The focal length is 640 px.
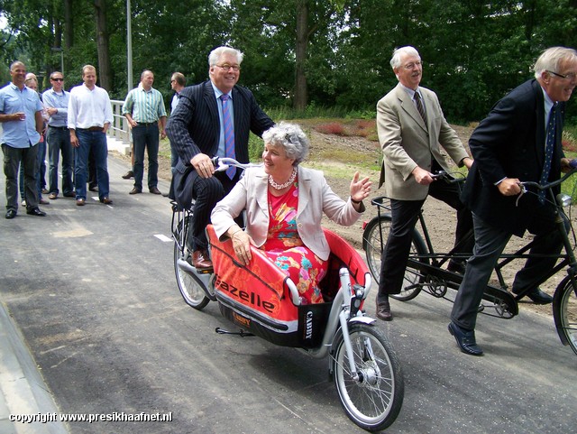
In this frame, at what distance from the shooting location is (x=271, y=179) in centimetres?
446

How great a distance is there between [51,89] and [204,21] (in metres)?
28.2

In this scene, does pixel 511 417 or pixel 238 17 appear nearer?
pixel 511 417

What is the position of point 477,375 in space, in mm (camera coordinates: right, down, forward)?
(1311, 1102, 4445)

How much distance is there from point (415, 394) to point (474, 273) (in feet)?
3.76

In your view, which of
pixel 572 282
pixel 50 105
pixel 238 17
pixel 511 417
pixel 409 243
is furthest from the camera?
pixel 238 17

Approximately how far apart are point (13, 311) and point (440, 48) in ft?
119

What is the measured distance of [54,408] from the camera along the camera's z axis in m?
3.78

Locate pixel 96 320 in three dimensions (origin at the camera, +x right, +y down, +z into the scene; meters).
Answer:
(-1.58, 0.85, 5.27)

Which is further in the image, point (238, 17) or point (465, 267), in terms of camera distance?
point (238, 17)

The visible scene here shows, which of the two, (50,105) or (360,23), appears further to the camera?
(360,23)

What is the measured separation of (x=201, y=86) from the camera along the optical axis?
17.6 ft

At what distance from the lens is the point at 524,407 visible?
400cm

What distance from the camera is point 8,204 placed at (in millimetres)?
9156

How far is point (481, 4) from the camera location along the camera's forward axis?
1475 inches

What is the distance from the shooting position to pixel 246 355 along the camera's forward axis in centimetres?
470

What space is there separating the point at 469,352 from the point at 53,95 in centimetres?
853

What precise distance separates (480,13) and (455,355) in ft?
120

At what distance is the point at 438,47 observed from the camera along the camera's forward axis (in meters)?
38.2

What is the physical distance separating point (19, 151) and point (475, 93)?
31.0 meters

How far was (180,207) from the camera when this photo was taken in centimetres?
559

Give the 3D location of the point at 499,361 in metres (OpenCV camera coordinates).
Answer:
(1.55, 1.06, 4.70)

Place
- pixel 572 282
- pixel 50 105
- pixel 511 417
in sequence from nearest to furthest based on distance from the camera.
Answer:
pixel 511 417, pixel 572 282, pixel 50 105
